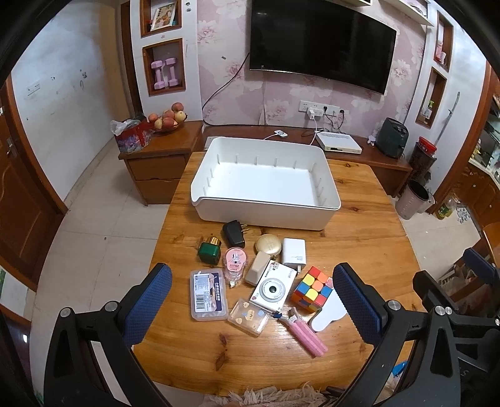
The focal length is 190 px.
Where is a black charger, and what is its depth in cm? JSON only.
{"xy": [233, 232], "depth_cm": 37.8}
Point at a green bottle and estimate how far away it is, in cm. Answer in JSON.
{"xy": [210, 250], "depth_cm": 33.5}
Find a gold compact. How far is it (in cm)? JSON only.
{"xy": [269, 244], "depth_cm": 37.0}
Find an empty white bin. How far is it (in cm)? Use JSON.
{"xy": [266, 185], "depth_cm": 50.8}
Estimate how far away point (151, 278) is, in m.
0.086
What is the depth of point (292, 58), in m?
0.929
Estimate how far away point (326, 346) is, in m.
0.238
